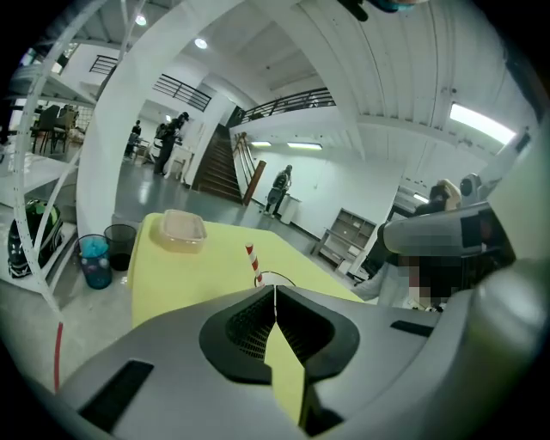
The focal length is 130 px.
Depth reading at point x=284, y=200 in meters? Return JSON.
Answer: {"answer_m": 3.71}
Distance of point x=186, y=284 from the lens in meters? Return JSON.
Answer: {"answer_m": 0.21}
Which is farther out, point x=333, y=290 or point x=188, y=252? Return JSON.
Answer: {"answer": "point x=333, y=290"}
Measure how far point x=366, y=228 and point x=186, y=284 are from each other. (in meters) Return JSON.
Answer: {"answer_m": 3.13}
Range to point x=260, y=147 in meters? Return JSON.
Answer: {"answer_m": 5.22}
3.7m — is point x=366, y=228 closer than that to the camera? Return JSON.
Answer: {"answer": true}
